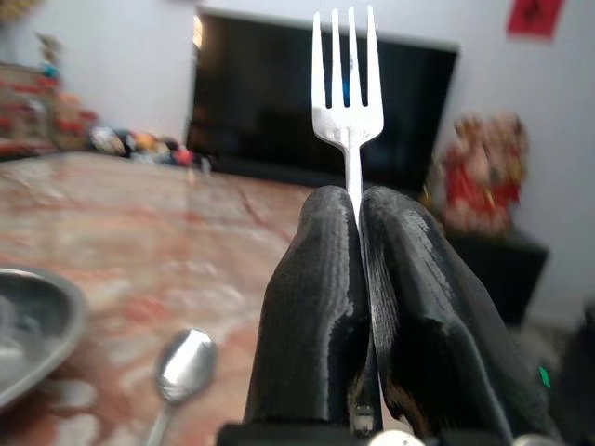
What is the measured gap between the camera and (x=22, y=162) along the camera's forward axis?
2.576 ft

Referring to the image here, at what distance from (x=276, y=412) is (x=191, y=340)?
8.21 inches

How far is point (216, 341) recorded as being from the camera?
0.991 feet

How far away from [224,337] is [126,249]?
208 mm

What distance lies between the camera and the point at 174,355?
25.0cm

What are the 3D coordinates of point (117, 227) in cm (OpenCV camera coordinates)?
(-24.4, 1.3, 50.9)

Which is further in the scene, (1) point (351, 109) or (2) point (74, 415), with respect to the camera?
(2) point (74, 415)

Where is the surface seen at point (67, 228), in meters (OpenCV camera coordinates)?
(-0.296, 0.014, 0.480)

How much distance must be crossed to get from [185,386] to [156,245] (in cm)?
27.5

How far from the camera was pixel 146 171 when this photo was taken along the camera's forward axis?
87.1 centimetres

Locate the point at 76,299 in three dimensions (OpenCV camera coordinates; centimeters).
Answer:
(-15.3, 5.8, 25.8)

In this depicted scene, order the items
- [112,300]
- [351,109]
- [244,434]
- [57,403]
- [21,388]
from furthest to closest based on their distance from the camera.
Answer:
[112,300], [57,403], [21,388], [351,109], [244,434]

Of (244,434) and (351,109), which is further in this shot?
(351,109)

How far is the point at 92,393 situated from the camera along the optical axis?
23.2 centimetres

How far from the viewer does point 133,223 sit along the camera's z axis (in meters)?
0.53

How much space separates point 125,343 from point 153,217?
31.0 centimetres

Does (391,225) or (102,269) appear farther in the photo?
(102,269)

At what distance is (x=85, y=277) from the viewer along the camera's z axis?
0.37 m

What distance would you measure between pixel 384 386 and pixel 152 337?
26.1 centimetres

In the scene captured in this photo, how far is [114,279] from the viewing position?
0.38 metres

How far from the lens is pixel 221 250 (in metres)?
0.49

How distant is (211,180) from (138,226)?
36.2cm

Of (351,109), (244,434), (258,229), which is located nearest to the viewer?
(244,434)
